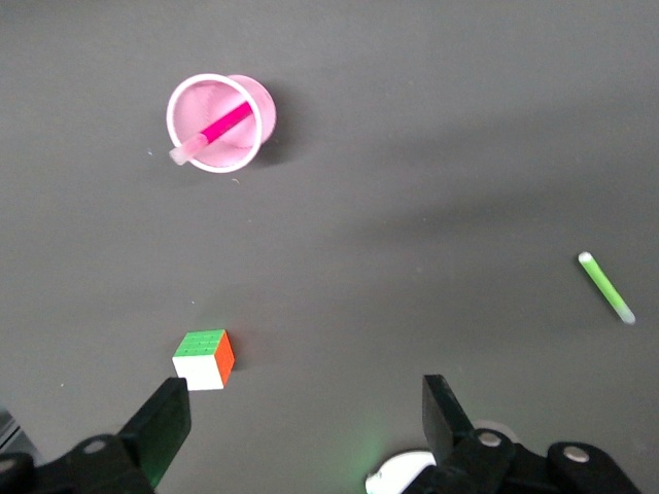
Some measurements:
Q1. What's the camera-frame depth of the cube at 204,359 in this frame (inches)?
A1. It's 21.5 in away.

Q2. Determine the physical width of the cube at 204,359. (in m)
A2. My estimate is 0.086 m.

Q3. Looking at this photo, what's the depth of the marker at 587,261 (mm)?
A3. Its depth is about 511 mm.

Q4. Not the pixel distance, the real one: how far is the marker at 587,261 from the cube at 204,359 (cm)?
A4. About 52.3 cm.

